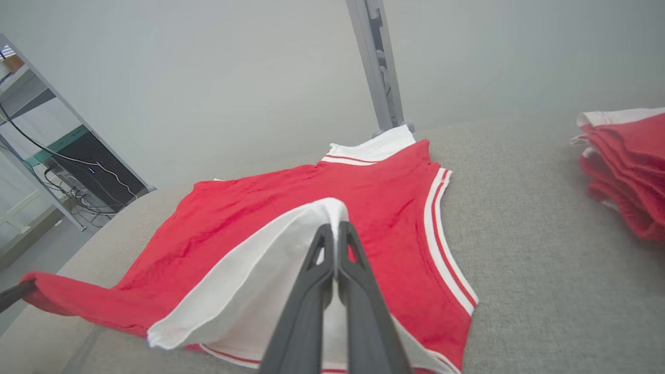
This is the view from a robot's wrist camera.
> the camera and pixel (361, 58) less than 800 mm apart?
yes
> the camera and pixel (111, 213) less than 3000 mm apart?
yes
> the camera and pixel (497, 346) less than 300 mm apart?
yes
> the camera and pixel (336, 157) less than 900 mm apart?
yes
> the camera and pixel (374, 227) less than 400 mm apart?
yes
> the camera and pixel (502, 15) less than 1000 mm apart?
yes
